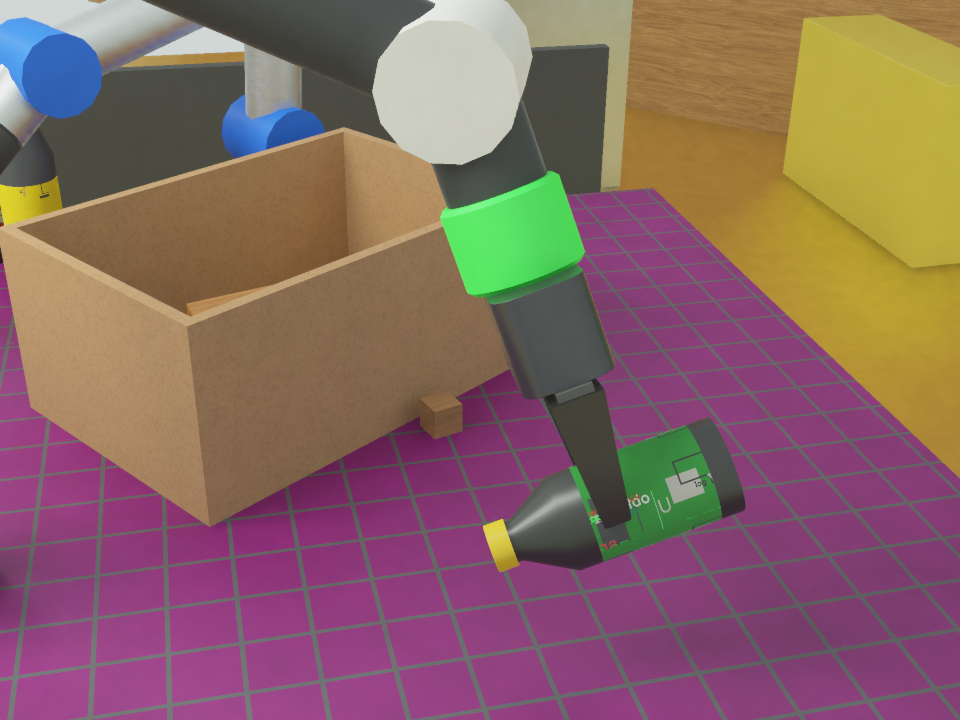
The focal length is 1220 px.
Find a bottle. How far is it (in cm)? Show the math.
Location: (657, 493)
Endpoints: (491, 549), (732, 461)
Apparent size = sqrt((732 - 491)**2 + (549 - 461)**2) = 257 px
Real size ~ 15.2 cm
Distance = focal length * real size / apparent size = 1220 * 15.2 / 257 = 72.2 cm
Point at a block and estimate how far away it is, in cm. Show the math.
Location: (440, 414)
Endpoints: (441, 392), (441, 437)
Apparent size = 437 - 392 = 45 px
Real size ~ 3.9 cm
Distance = focal length * real size / apparent size = 1220 * 3.9 / 45 = 105.7 cm
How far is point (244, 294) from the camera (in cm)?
109.3
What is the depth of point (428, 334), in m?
1.040
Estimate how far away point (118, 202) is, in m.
1.059
